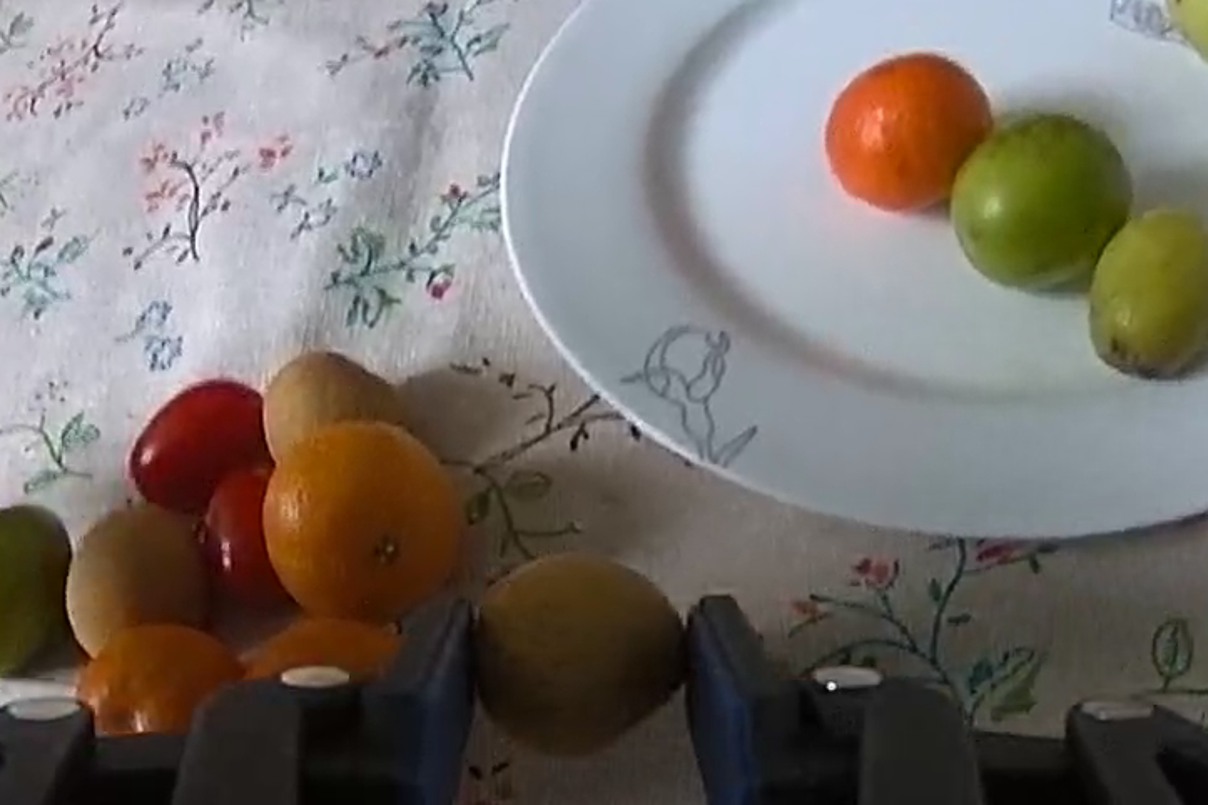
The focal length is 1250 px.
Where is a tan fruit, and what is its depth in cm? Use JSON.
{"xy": [575, 637], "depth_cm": 13.5}
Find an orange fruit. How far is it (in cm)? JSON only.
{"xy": [909, 116], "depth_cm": 22.2}
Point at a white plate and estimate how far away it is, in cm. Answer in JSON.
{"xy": [807, 343], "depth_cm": 22.3}
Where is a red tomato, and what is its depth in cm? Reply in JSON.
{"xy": [204, 433], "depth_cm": 23.5}
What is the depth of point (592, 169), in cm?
25.8
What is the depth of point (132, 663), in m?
0.187
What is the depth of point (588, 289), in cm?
23.4
